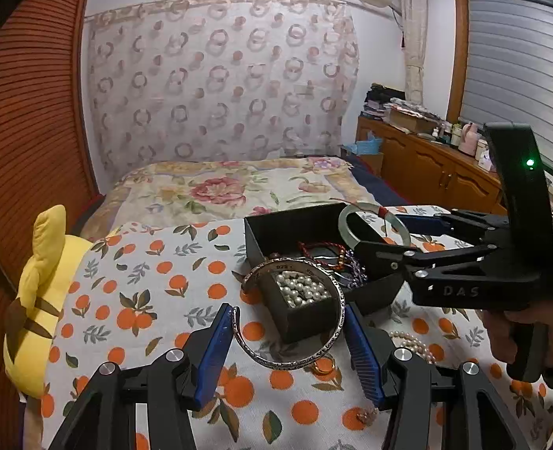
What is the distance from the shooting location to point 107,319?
19.8cm

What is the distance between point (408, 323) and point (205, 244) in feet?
0.863

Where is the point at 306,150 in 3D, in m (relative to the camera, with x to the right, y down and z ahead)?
(0.272, -0.687, 2.152)

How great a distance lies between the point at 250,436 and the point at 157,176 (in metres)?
1.250

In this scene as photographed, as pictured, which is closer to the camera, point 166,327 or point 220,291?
point 166,327

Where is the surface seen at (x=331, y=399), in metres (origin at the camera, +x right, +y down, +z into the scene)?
(0.042, 0.137, 0.152)

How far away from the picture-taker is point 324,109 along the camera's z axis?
1964 millimetres

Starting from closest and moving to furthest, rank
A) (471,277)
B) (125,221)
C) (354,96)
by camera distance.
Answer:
(471,277), (125,221), (354,96)

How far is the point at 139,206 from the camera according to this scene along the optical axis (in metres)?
0.892

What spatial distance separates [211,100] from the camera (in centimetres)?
173.4

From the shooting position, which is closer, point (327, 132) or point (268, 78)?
point (268, 78)

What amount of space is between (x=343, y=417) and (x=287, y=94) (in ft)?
6.989

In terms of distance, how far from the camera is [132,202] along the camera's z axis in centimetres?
89.9

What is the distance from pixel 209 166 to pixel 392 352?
1378 mm

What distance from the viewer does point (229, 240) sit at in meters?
0.318

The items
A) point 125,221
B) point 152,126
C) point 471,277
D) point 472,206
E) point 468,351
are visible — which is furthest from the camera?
point 152,126

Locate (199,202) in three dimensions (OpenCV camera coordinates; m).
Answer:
(-0.321, -0.098, 0.974)

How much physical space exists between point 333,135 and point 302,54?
2.668ft

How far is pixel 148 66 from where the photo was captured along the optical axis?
1417mm

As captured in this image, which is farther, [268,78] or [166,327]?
[268,78]

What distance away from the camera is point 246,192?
3.499 feet

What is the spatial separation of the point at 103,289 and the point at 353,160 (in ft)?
4.964

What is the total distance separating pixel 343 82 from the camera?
6.054 feet
